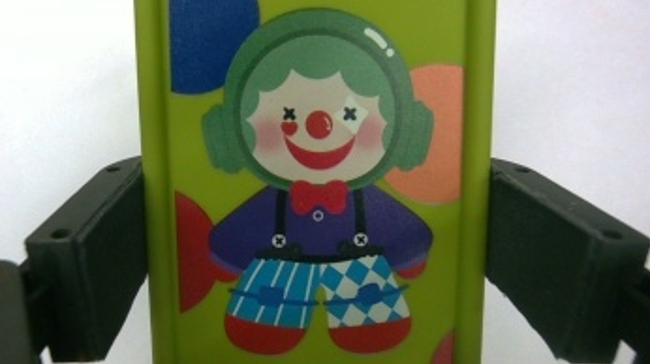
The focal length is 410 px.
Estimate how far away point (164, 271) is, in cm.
8.1
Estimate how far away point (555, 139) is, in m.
0.186
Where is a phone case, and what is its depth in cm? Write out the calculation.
Location: (314, 25)
Endpoints: (143, 150), (487, 150)
Span in pixels = 487 - 143 = 344 px
Actual span ≈ 6.7 cm
Depth = focal length * actual span / span in pixels = 410 * 6.7 / 344 = 8.0 cm
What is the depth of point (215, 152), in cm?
7.9
